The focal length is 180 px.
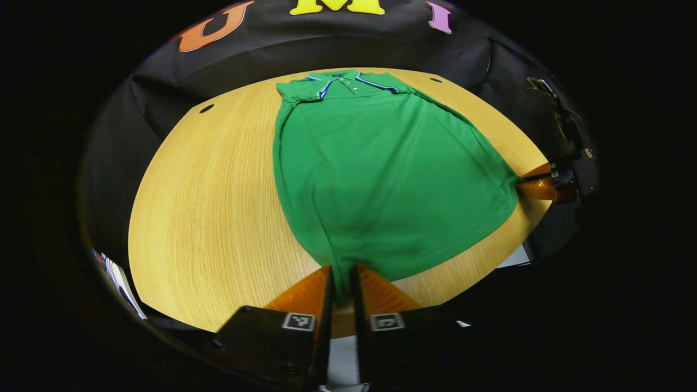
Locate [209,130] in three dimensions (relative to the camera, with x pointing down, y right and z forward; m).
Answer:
(-0.158, -0.279, 0.246)

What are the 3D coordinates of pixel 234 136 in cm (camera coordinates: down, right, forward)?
(-11.6, -18.3, 22.6)

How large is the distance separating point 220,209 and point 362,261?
160mm

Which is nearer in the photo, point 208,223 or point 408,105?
point 208,223

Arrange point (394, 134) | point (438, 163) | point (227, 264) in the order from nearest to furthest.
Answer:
1. point (227, 264)
2. point (438, 163)
3. point (394, 134)

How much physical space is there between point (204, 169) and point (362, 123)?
247 millimetres

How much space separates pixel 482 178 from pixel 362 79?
0.392 m

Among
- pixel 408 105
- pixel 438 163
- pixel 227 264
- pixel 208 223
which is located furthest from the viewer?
pixel 408 105

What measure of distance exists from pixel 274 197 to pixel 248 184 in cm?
4.3

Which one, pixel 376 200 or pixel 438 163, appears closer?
pixel 376 200

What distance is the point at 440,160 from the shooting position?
19.3cm

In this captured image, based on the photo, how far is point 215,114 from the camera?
0.953 ft

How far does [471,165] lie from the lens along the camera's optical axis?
0.192 metres

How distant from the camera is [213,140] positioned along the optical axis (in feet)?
0.737

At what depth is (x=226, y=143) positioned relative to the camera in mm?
217

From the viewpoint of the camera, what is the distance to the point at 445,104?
1.017 ft

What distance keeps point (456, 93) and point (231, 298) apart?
740 millimetres

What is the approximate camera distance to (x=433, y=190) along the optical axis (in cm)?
16.9

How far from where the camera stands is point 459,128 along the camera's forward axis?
24.2 centimetres

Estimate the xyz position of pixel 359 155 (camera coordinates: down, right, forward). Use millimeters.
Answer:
(-56, 15, 192)

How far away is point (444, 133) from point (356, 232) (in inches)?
8.96

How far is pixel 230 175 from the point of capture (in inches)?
7.12
